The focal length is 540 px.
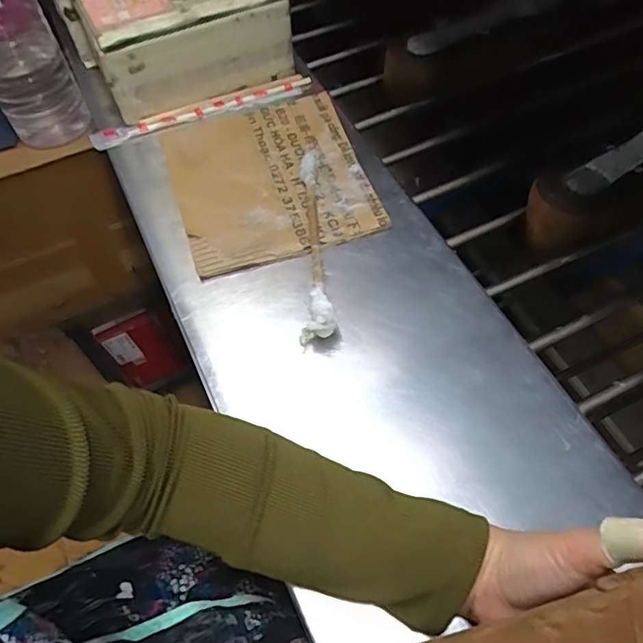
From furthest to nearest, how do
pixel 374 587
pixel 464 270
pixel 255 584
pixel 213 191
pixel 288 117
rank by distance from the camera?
pixel 288 117
pixel 213 191
pixel 464 270
pixel 255 584
pixel 374 587

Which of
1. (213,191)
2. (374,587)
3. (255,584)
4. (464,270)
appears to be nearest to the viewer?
(374,587)

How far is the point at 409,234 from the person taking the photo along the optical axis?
18.99 inches

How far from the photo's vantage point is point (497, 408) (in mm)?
395

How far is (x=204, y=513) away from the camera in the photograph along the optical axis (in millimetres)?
311

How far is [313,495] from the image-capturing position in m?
0.314

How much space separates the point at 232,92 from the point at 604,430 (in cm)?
62.1

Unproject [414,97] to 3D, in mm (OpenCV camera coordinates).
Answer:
(108, -260, 630)

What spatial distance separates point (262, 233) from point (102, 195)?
0.361 metres

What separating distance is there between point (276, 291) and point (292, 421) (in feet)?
0.371

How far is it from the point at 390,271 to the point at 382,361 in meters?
0.084

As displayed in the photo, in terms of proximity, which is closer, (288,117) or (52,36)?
(288,117)

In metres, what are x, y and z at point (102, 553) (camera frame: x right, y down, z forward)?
(-0.166, 0.176, 0.412)

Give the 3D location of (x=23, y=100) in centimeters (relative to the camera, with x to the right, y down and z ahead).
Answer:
(-35.1, -26.0, 64.1)

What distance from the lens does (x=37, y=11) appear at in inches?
23.55

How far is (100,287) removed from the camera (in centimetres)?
90.1

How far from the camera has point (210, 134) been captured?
56.4 centimetres

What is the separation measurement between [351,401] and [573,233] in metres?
0.263

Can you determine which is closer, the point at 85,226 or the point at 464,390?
the point at 464,390

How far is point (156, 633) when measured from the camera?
1.134 ft

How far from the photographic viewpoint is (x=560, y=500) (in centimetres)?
35.8

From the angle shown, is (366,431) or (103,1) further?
(103,1)

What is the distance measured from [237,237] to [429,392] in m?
0.210
